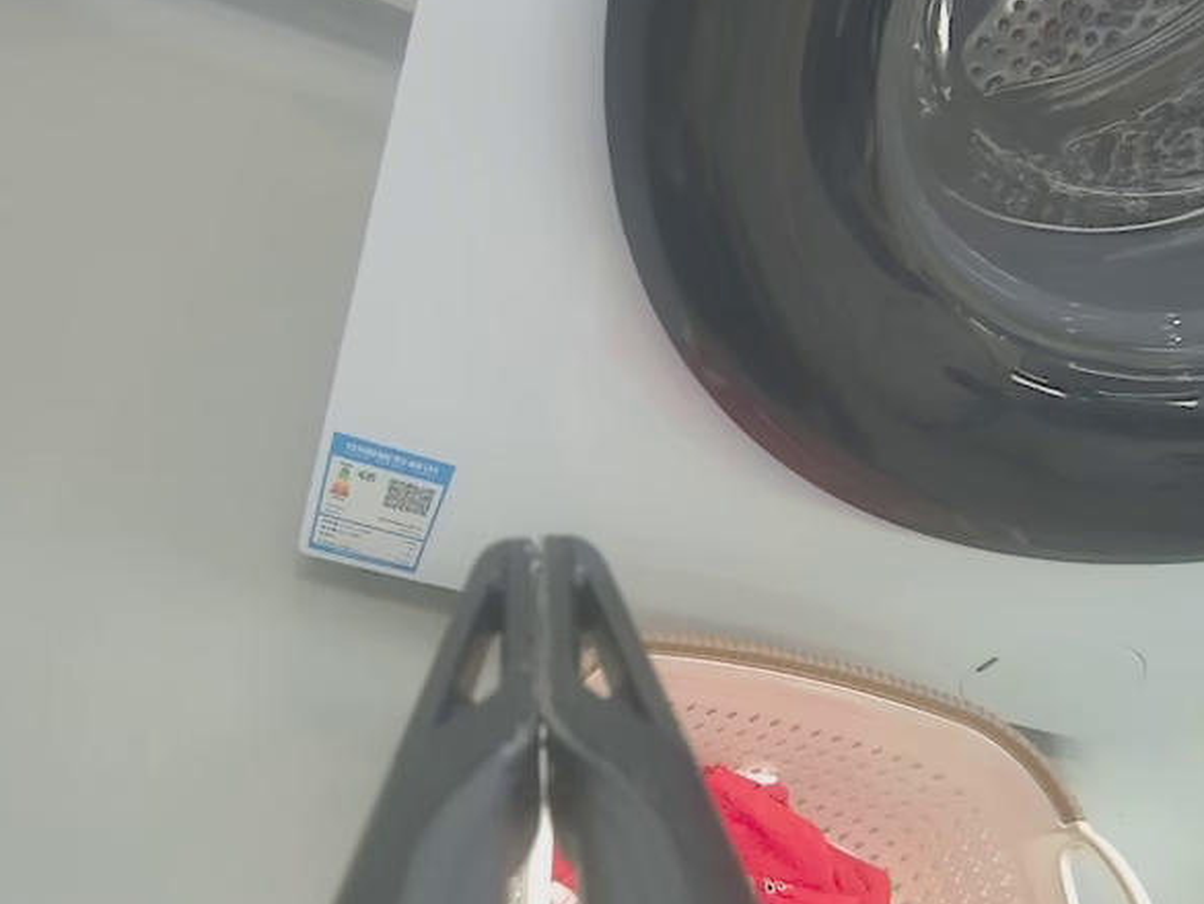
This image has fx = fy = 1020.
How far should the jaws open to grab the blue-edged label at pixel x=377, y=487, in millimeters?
66 millimeters
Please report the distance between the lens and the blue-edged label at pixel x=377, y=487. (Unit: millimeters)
577 millimeters
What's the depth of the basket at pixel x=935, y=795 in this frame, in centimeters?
58.7 centimeters
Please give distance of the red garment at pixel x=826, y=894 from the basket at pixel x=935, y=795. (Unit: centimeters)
9.6 centimeters
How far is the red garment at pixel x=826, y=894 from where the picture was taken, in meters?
0.542 meters
